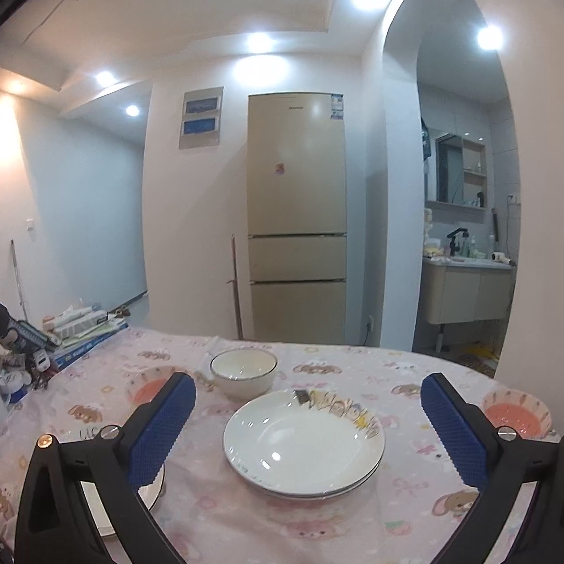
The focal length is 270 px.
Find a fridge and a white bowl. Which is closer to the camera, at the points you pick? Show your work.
Fridge: pixel (295, 131), depth ≈ 123.6 cm
White bowl: pixel (243, 379), depth ≈ 40.2 cm
Depths: 40.2 < 123.6
Answer: white bowl
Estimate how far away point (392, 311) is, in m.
1.608
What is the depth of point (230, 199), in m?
1.744
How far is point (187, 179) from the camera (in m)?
1.686
